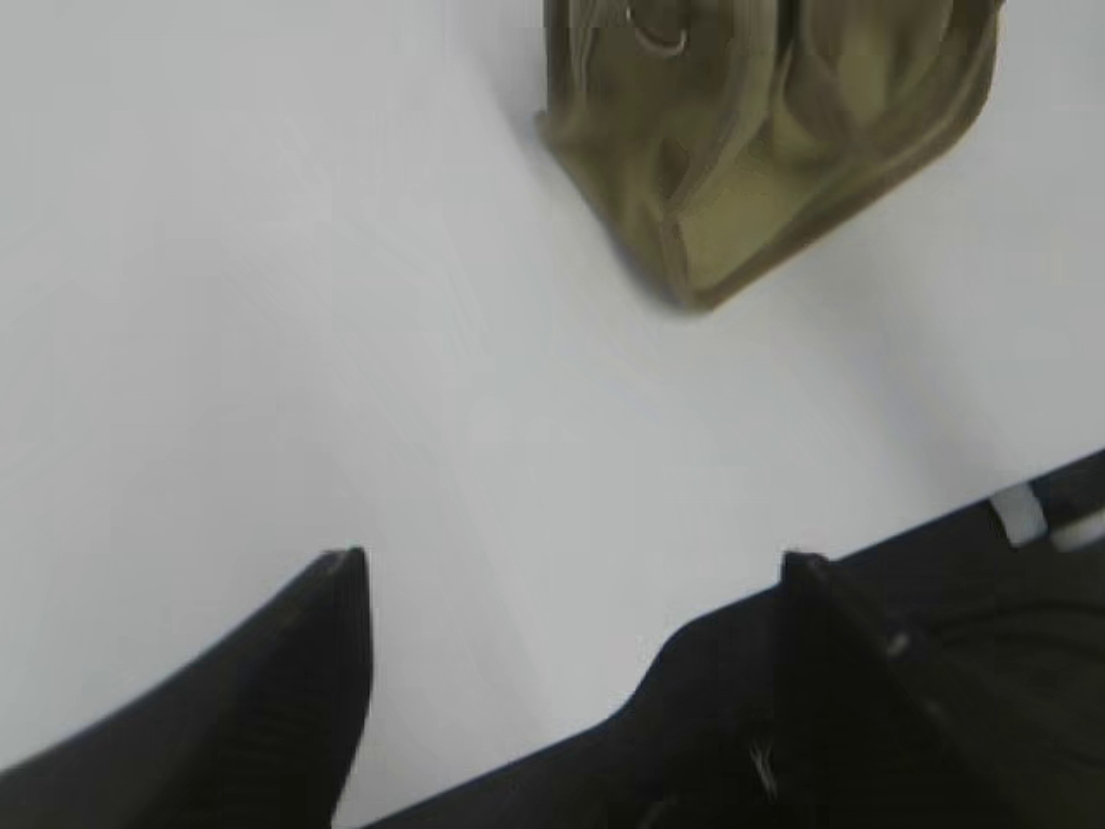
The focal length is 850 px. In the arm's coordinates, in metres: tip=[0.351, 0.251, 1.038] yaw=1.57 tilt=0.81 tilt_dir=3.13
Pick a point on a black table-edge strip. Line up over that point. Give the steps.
Black table-edge strip: at (941, 539)
Spot straight below the gripper: (548, 729)
Offset right in the picture ≈ 0.197 m
Offset up in the picture ≈ 0.092 m
Picture right, in the arm's axes = (cos(yaw), sin(yaw)) = (cos(1.57), sin(1.57)) = (0.001, 1.000)
Picture up, in the arm's axes = (-sin(yaw), cos(yaw)) = (-1.000, 0.001)
Move = offset right · picture right + offset up · picture up = 0.197 · (0.001, 1.000) + 0.092 · (-1.000, 0.001) = (-0.092, 0.197) m
Goal = tip + move = (0.351, 0.251) + (-0.092, 0.197) = (0.259, 0.448) m
Length of the move = √((-0.092)² + 0.197²) = 0.217 m
Lined up before moving (within 0.02 m)? 0.217 ≥ 0.02, so no
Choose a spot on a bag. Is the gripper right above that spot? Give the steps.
Bag: at (777, 139)
Spot straight below the gripper: (548, 729)
Offset right in the picture ≈ 0.115 m
Offset up in the picture ≈ 0.280 m
Picture right, in the arm's axes = (cos(yaw), sin(yaw)) = (cos(1.57), sin(1.57)) = (0.001, 1.000)
Picture up, in the arm's axes = (-sin(yaw), cos(yaw)) = (-1.000, 0.001)
Move = offset right · picture right + offset up · picture up = 0.115 · (0.001, 1.000) + 0.280 · (-1.000, 0.001) = (-0.280, 0.115) m
Goal = tip + move = (0.351, 0.251) + (-0.280, 0.115) = (0.071, 0.366) m
Length of the move = √((-0.280)² + 0.115²) = 0.303 m
Lined up (within 0.02 m)? 0.303 ≥ 0.02, so no
